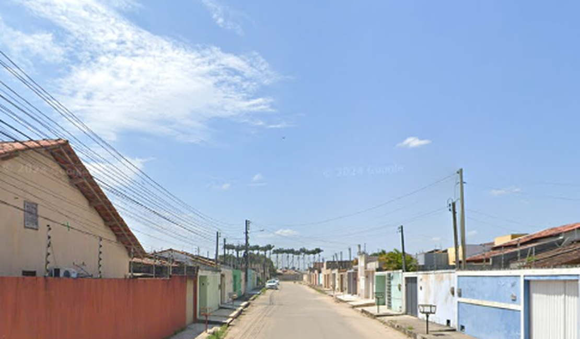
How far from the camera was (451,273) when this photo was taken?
25781mm

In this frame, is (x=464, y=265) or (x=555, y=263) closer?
(x=555, y=263)

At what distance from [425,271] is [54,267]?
67.2ft

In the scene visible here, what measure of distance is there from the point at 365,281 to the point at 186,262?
23947mm

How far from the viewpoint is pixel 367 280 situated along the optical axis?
53.3 meters

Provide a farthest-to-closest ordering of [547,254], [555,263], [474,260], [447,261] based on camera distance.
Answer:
[447,261] → [474,260] → [547,254] → [555,263]

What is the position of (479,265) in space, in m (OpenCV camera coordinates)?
(8.83, 4.47, 27.98)

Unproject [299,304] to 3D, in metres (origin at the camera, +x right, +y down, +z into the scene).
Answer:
(0.74, 10.40, 46.22)

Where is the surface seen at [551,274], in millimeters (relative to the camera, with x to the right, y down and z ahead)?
(6859, 2761, 15750)

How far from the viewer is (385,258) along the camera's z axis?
1964 inches

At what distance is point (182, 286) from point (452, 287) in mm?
11334

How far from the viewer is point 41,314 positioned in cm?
1061

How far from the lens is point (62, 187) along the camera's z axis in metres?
18.0

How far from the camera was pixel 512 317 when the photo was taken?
18.3 meters

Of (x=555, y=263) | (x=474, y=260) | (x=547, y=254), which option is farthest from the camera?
(x=474, y=260)

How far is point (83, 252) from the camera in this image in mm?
19719

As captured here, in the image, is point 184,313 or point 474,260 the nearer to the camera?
point 184,313

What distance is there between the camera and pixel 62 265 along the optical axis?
18.1 meters

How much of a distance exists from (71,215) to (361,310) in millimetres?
24807

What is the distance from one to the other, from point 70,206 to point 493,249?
87.8 ft

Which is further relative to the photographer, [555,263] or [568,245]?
[568,245]

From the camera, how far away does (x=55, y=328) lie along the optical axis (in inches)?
442

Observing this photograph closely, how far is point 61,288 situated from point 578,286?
38.4ft
